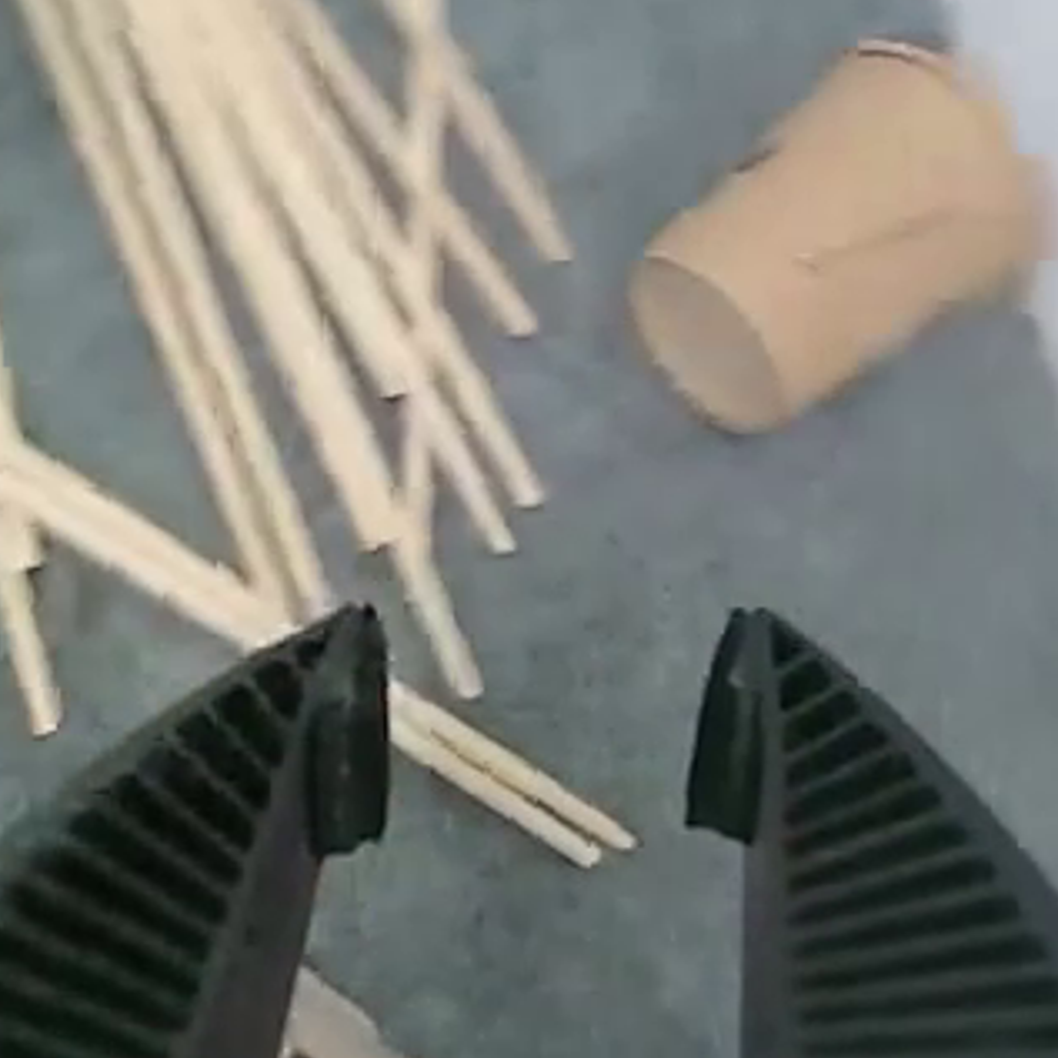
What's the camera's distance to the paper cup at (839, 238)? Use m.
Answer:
Estimated at 0.355 m.
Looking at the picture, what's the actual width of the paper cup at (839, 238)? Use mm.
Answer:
Close to 61 mm.
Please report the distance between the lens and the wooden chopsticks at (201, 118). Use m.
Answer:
It's about 0.326 m away.
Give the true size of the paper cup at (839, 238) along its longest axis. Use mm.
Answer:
Looks like 104 mm.
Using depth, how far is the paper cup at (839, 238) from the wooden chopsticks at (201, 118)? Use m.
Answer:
Roughly 0.149 m.
